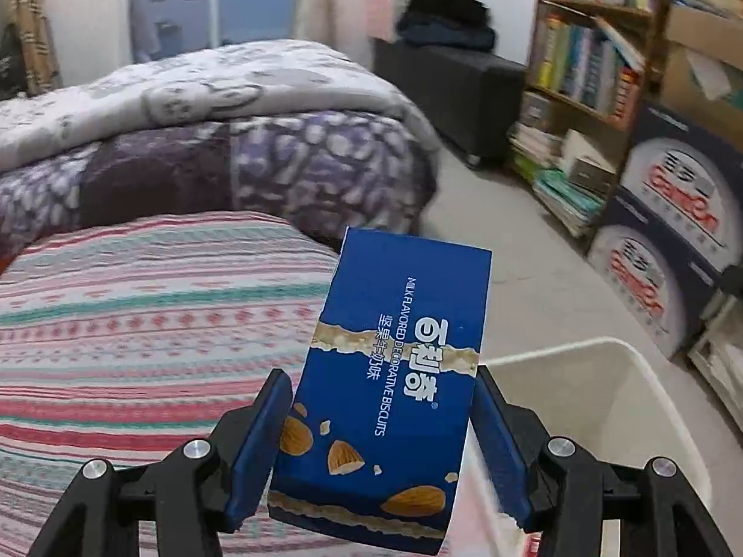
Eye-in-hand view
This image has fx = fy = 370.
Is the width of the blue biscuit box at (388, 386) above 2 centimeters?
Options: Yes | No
Yes
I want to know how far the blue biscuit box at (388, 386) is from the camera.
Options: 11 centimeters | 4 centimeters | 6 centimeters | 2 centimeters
11 centimeters
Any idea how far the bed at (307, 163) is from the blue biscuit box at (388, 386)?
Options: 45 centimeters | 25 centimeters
45 centimeters
